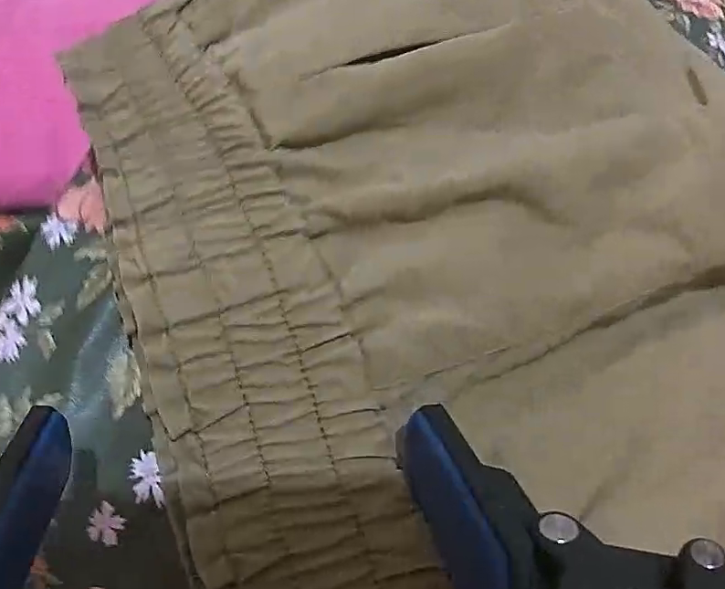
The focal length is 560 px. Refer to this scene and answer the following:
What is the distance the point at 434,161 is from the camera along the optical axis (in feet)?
0.51

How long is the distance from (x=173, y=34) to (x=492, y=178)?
0.393ft

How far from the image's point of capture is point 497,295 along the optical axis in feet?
0.46

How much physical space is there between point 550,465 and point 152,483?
10.0 cm

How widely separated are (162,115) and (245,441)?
0.337 ft

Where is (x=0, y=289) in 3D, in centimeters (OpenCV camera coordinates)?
(-16.3, -0.1, 21.7)

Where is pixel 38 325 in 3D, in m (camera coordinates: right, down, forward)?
(-0.095, 0.010, 0.146)

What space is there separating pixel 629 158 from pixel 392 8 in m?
0.10

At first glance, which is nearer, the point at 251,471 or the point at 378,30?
the point at 251,471

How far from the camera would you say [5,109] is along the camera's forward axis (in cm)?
23.3

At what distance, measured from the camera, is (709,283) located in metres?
0.16

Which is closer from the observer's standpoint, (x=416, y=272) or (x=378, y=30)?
(x=416, y=272)

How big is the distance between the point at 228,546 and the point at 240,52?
14.8cm

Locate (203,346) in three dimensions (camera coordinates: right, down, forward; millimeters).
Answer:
(-38, 13, 131)

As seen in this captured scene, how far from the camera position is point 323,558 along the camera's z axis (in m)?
0.11

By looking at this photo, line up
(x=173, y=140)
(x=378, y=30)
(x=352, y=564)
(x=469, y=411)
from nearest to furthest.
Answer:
(x=352, y=564)
(x=469, y=411)
(x=173, y=140)
(x=378, y=30)

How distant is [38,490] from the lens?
0.265 ft

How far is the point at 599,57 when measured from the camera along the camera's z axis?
7.56 inches

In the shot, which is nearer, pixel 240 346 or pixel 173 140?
pixel 240 346

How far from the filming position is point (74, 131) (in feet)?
0.81

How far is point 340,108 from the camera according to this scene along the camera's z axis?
0.531ft

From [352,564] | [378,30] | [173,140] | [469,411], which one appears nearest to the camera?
[352,564]

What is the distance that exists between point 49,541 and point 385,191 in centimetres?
12.9
